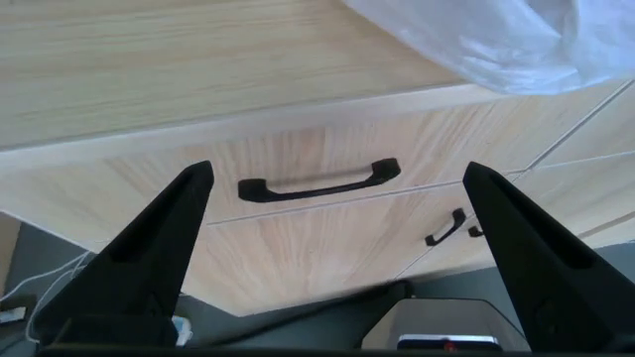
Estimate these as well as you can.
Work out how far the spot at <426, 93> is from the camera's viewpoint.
8.1 inches.

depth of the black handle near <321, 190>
I'd estimate 10.3 inches.

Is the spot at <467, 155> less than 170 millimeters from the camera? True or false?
False

